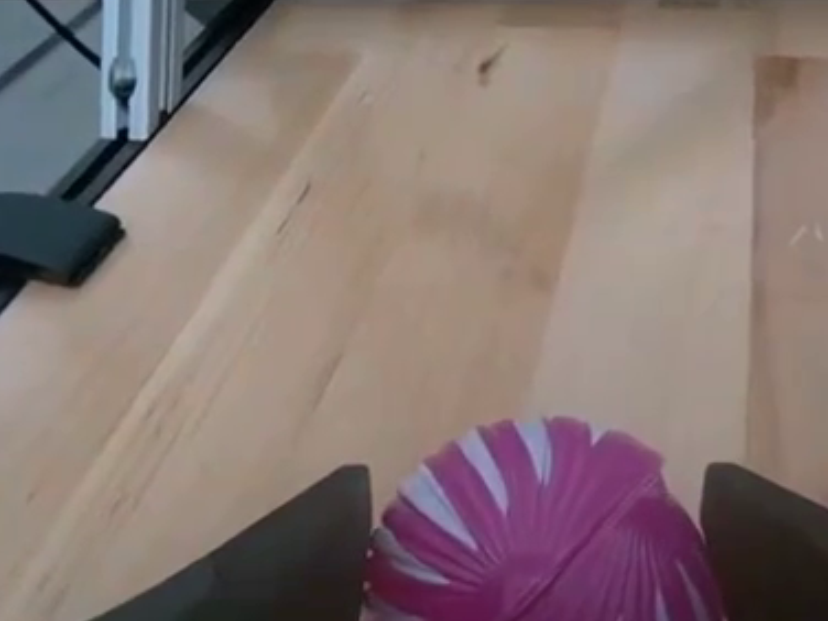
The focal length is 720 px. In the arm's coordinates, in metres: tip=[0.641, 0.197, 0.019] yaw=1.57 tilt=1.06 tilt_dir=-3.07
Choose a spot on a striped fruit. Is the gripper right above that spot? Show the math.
Striped fruit: pixel (540, 558)
Spot straight below the gripper: (548, 487)
Gap right in the image ≈ -0.001 m
Gap up in the image ≈ -0.016 m
Image right, in the arm's axes = (cos(yaw), sin(yaw)) = (cos(1.57), sin(1.57)) = (0.001, 1.000)
Image up, in the arm's axes = (-sin(yaw), cos(yaw)) = (-1.000, 0.001)
Move = gap right * image right + gap up * image up = -0.001 * (0.001, 1.000) + (-0.016) * (-1.000, 0.001) = (0.016, -0.001) m
Target = tip + move = (0.641, 0.197) + (0.016, -0.001) = (0.657, 0.196) m
Length of the move = sqrt(0.016^2 + (-0.001)^2) = 0.016 m
Lined up (within 0.02 m)? 0.016 < 0.02, so yes
